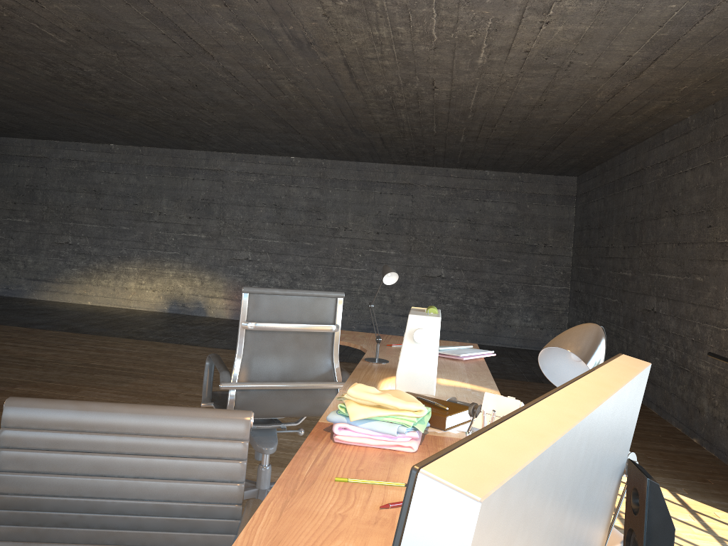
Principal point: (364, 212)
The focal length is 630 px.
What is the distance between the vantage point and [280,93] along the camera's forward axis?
221 inches

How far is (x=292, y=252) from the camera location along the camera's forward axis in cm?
972

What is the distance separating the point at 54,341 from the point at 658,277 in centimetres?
584

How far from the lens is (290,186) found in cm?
979

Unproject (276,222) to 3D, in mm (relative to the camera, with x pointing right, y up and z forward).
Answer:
(-1369, -169, 9786)

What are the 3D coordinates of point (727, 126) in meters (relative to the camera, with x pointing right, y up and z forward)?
(2.59, 0.61, 4.48)

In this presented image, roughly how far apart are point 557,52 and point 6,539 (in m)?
3.66

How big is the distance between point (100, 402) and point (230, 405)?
1.25 m

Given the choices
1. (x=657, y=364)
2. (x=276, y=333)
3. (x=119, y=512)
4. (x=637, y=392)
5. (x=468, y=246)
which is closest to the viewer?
(x=637, y=392)

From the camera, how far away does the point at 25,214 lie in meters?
10.3

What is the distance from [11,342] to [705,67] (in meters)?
6.36

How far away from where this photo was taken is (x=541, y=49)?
386cm

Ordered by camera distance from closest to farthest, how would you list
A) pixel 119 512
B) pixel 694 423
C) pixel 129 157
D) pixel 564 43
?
1. pixel 119 512
2. pixel 564 43
3. pixel 694 423
4. pixel 129 157

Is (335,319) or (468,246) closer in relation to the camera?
(335,319)

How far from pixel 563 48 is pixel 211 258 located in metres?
7.25

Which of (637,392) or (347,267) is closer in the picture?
(637,392)

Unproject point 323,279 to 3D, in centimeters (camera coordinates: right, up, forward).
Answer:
(-62, -103, 964)

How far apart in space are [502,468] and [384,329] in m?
9.36

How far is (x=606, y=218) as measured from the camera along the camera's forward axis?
296 inches

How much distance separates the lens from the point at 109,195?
1012 cm

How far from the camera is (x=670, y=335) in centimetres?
524

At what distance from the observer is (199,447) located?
4.10ft

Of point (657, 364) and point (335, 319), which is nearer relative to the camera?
point (335, 319)
